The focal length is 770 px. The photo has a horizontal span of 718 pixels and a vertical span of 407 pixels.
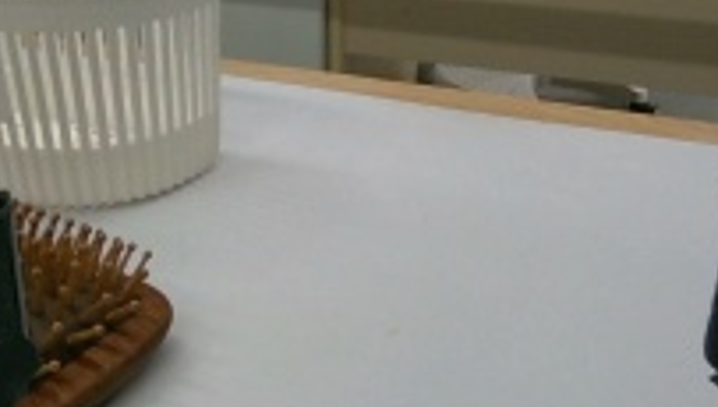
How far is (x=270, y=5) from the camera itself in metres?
1.596

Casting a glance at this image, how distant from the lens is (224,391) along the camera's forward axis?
0.232 metres

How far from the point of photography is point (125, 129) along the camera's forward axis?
319mm

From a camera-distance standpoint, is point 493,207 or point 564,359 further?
point 493,207

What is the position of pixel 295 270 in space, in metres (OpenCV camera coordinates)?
(-0.025, 0.026, 0.295)

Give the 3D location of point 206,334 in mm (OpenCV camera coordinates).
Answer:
(-52, 44, 258)

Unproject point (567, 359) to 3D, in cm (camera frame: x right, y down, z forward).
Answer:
(6.6, 4.9, 25.2)

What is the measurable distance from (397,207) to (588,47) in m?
1.212

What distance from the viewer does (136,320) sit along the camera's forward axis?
0.774 ft

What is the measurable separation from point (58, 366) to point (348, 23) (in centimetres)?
144.3

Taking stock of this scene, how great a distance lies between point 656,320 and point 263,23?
4.737 ft

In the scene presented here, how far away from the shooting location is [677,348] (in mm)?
259

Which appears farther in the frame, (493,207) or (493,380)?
(493,207)

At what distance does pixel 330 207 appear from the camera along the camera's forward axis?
1.130ft

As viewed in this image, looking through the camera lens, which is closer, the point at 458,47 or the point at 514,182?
the point at 514,182

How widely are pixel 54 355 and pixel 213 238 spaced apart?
0.108 metres

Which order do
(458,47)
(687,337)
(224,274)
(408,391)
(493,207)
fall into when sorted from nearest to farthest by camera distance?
(408,391) < (687,337) < (224,274) < (493,207) < (458,47)

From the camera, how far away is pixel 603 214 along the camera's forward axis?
34.3cm

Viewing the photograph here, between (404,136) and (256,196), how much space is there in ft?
0.344

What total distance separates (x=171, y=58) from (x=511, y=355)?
0.603ft

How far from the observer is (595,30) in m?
1.431

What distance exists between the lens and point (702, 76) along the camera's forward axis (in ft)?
4.611

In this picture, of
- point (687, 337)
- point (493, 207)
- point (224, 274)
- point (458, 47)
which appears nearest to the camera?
point (687, 337)
